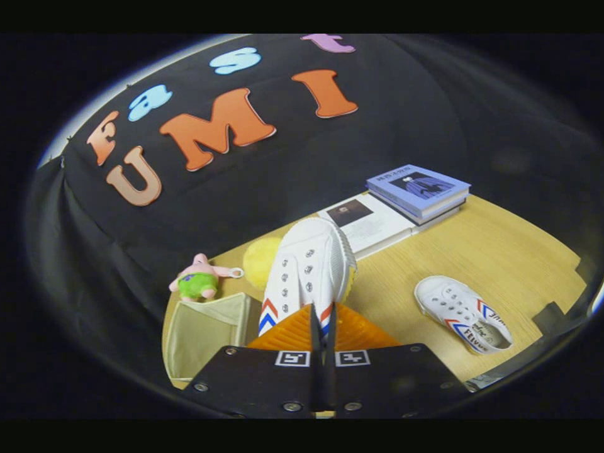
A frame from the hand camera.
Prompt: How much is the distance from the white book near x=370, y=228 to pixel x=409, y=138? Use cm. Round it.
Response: Roughly 46 centimetres.

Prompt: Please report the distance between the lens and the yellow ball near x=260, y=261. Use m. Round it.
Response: 0.41 metres or so.

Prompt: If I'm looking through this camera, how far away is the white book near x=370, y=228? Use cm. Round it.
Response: Somewhere near 44 centimetres.

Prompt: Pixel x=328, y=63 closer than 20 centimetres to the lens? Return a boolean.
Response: false

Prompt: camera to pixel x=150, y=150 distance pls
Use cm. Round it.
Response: 50 centimetres.

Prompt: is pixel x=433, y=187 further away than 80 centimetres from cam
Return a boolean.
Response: false

